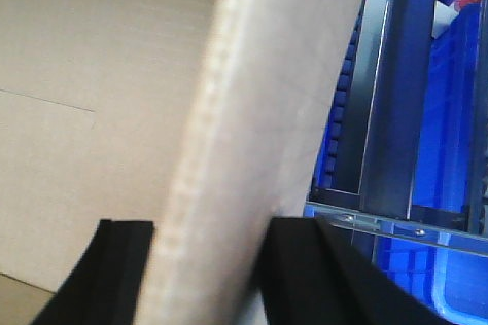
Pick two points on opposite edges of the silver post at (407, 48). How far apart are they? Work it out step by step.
Actual size: about 4.3 cm
Edges: (381, 45), (430, 52)
Size in the image = sqrt((430 - 381)^2 + (52 - 45)^2) = 49 px
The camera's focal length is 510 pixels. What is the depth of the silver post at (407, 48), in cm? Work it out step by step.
Depth = focal length * actual size / size in the image = 510 * 4.3 / 49 = 44.8 cm
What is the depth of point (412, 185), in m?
0.419
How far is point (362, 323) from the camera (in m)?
0.075
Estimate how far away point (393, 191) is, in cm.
41.4
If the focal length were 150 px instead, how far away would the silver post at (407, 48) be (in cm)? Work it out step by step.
Depth = focal length * actual size / size in the image = 150 * 4.3 / 49 = 13.2 cm
